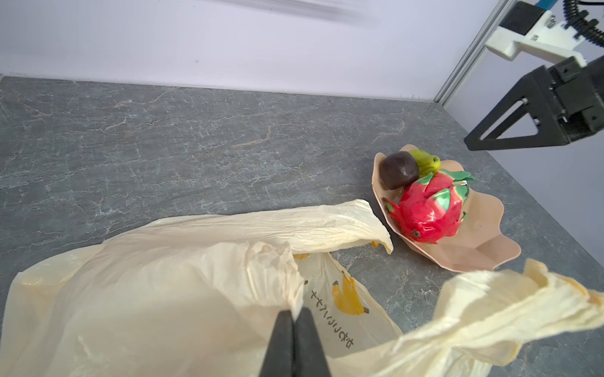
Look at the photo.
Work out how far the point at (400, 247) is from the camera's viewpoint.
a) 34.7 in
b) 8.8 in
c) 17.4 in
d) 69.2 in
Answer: c)
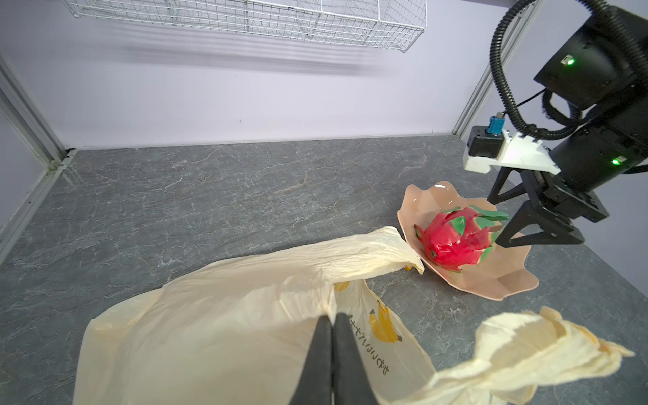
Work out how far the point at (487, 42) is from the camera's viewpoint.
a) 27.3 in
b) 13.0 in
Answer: a)
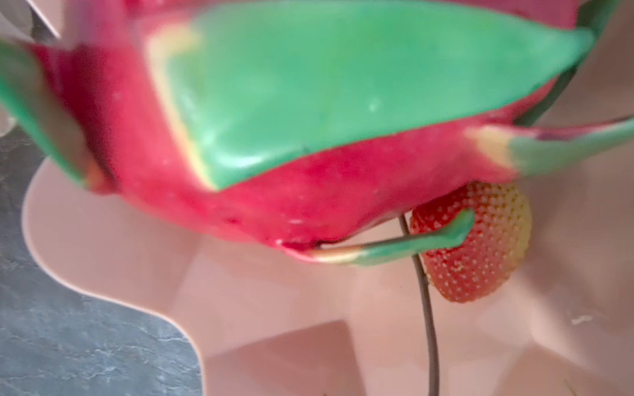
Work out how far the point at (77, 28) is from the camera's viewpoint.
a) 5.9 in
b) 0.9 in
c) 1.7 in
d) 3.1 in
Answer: d)
